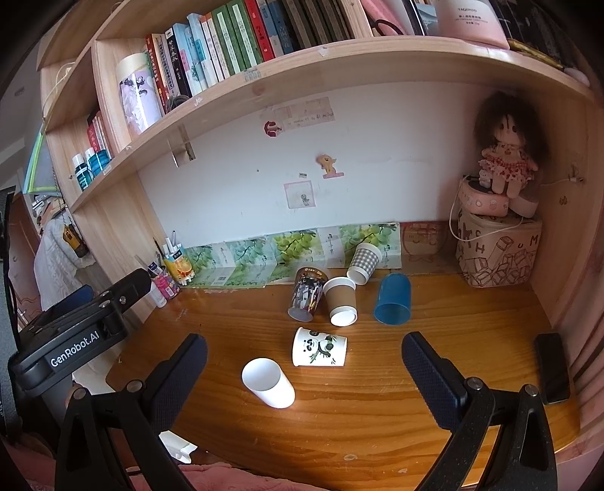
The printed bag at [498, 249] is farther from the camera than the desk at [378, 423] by 7.4 cm.
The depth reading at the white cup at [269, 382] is 31.8 cm.
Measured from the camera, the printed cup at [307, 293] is 48.4 cm away.
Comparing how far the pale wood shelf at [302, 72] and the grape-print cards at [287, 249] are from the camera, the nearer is the pale wood shelf.
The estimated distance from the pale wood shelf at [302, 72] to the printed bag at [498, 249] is 47.3 cm.
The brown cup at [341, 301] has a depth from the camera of 44.7 cm.
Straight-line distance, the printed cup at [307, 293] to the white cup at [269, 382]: 21.3 cm.
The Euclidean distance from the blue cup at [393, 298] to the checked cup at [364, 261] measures 14.2 cm.
